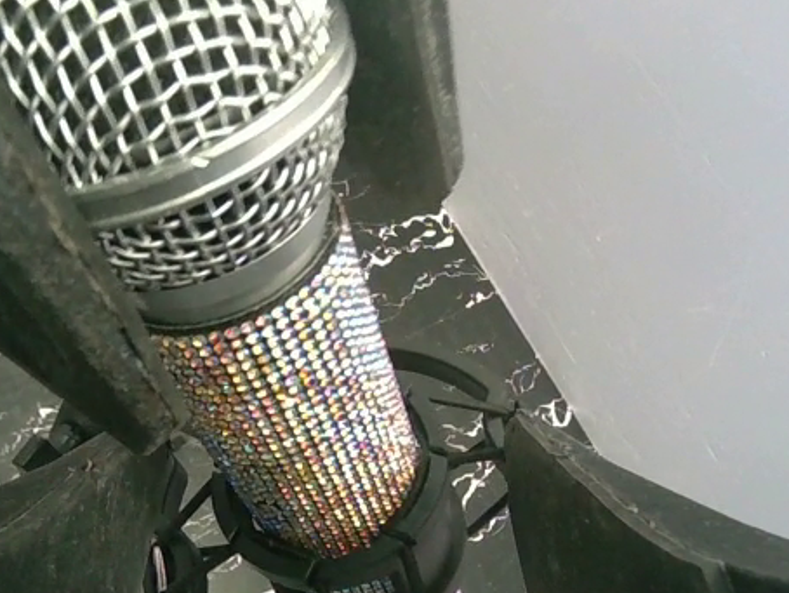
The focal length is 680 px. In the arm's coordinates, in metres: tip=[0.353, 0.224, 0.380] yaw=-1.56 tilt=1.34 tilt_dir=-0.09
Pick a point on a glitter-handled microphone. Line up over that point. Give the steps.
Glitter-handled microphone: pixel (171, 47)
Going straight down, the gripper lands at: (333, 427)
Error right in the image ≈ -0.051 m
Error up in the image ≈ 0.008 m
Image right, in the arm's axes = (cos(yaw), sin(yaw)) = (cos(-1.56), sin(-1.56)) = (0.011, -1.000)
Image up, in the arm's axes = (-sin(yaw), cos(yaw)) = (1.000, 0.011)
Move = error right * image right + error up * image up = -0.051 * (0.011, -1.000) + 0.008 * (1.000, 0.011) = (0.007, 0.051) m
Target = tip + move = (0.353, 0.224) + (0.007, 0.051) = (0.360, 0.275) m
Length of the move = sqrt(0.007^2 + 0.051^2) = 0.051 m
Lined up to begin with (within 0.02 m)? 0.051 >= 0.02, so no
